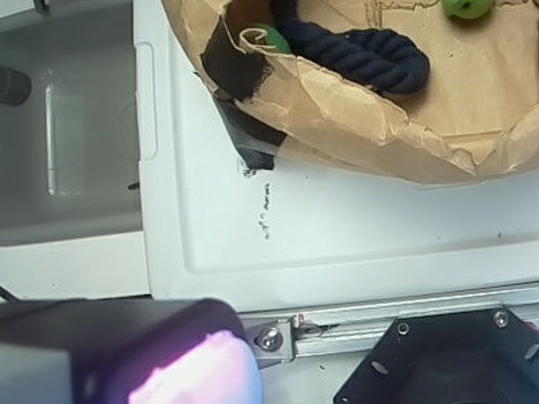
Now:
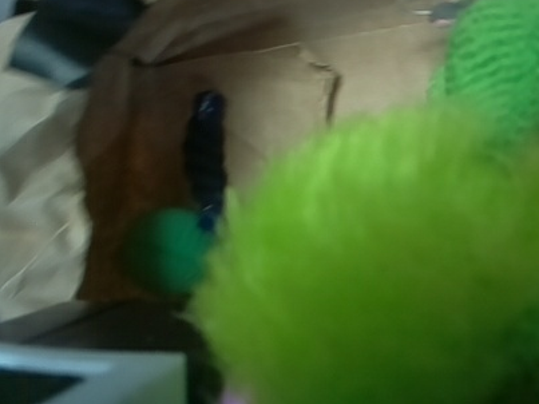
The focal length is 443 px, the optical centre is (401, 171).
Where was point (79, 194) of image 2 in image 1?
out of view
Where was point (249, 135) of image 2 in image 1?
out of view
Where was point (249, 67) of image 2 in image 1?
out of view
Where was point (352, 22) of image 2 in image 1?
out of view
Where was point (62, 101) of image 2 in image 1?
out of view
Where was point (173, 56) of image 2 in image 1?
out of view
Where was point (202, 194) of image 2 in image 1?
[283, 20]
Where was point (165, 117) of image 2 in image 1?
out of view
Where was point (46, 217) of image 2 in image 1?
out of view
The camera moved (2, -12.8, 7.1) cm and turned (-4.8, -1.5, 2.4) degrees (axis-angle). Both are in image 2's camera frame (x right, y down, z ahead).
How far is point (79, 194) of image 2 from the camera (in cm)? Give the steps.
Match in image 1: out of view, so can't triangulate
Depth by eye ≈ 12.7 cm
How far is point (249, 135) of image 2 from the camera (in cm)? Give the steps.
Match in image 1: out of view, so can't triangulate
Depth by eye ≈ 21.7 cm
